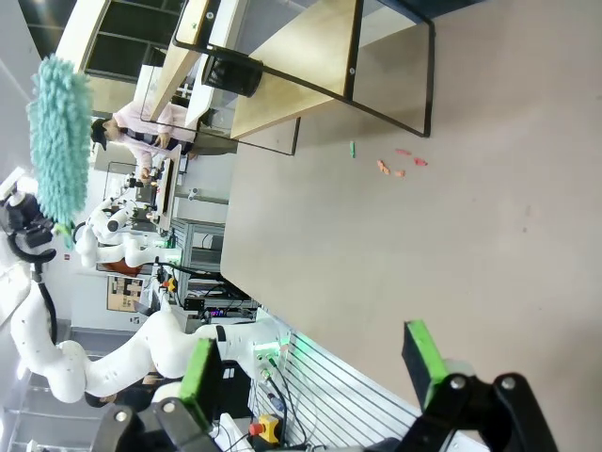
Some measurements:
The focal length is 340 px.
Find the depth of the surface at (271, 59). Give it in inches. 22.4 inches, roughly.
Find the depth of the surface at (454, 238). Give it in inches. 16.1 inches, roughly.
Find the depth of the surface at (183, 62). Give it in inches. 12.5 inches, roughly.
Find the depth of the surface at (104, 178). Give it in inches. 166.4 inches, roughly.
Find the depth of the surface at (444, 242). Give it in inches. 16.5 inches, roughly.
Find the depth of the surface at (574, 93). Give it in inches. 10.5 inches, roughly.
